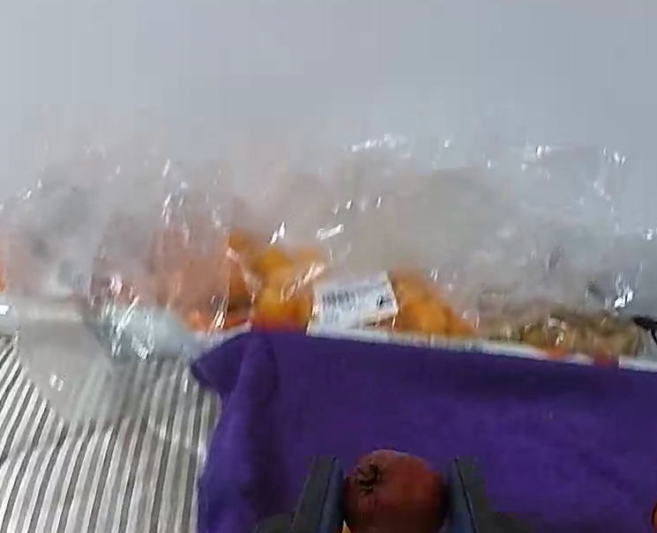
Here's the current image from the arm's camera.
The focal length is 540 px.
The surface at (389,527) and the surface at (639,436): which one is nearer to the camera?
the surface at (389,527)
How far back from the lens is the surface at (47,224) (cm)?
32.8 centimetres
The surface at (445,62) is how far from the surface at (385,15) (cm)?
6.2 centimetres
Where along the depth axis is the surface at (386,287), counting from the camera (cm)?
40.0 centimetres
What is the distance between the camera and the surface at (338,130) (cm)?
42.8 centimetres
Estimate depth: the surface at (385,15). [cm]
39.1 centimetres
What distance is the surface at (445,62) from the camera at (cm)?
40.9 centimetres
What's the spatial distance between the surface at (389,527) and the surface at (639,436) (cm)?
32.0 centimetres
